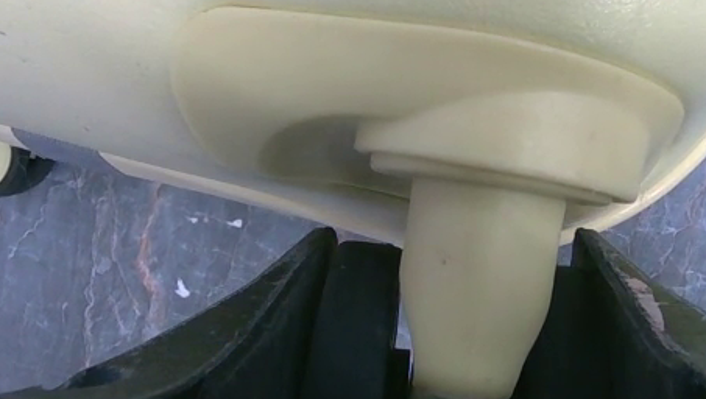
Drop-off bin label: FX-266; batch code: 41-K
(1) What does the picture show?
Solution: Black gripper fingers sit around a tapered cream part that sticks out from a larger smooth, cream-coloured object above a grey, veined surface.
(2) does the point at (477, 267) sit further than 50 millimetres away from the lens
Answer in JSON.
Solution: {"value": true}
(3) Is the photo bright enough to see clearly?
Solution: Yes, the scene is well lit, though a little soft in detail.
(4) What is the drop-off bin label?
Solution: The drop-off bin label is FX-266.
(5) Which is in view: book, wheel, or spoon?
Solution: Wheel
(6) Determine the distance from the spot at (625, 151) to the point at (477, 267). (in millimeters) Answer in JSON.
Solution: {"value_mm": 29}
